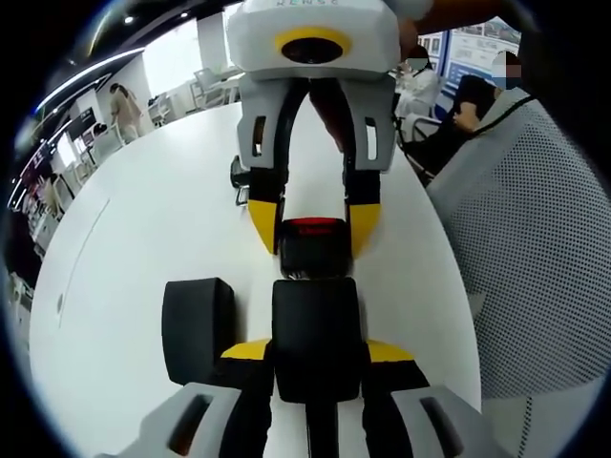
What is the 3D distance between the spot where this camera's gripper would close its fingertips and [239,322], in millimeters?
60

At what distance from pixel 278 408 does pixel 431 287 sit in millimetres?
149

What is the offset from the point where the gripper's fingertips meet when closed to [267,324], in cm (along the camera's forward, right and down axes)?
(1.7, -3.6, 0.0)

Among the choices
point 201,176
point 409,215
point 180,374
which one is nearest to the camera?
point 180,374

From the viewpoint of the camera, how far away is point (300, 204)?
0.197 m

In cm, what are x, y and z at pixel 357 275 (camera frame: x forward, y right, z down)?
(15.4, 3.4, 2.6)

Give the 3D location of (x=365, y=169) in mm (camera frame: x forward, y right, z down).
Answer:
(125, 34, -48)

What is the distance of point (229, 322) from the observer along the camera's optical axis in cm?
12.3

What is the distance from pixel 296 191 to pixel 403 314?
15.7cm

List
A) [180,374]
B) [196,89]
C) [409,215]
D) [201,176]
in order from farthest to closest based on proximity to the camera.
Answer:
[196,89], [201,176], [409,215], [180,374]

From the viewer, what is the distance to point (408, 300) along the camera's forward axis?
0.460 feet

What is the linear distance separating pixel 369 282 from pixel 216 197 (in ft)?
0.603

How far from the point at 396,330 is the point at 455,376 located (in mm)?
69

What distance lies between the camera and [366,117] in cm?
10.8

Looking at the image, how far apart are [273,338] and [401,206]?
0.174 meters

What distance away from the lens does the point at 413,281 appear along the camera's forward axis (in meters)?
0.149

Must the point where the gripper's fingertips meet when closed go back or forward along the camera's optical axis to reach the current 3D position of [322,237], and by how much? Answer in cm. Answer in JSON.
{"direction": "forward", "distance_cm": 3.0}

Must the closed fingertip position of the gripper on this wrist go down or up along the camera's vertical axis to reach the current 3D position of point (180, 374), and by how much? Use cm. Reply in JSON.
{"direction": "down", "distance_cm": 2.2}

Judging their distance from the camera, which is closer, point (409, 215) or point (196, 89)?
point (409, 215)

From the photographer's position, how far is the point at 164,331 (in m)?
0.102

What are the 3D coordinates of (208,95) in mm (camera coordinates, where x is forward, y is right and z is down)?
(1654, -1217, -1697)

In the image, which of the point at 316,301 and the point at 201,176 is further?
the point at 201,176

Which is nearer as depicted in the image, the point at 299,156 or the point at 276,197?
the point at 276,197

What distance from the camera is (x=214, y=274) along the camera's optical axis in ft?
0.506

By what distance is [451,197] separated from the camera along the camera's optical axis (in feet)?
0.652

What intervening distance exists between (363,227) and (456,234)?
0.136 metres

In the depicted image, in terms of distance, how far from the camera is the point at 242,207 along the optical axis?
7.76 inches
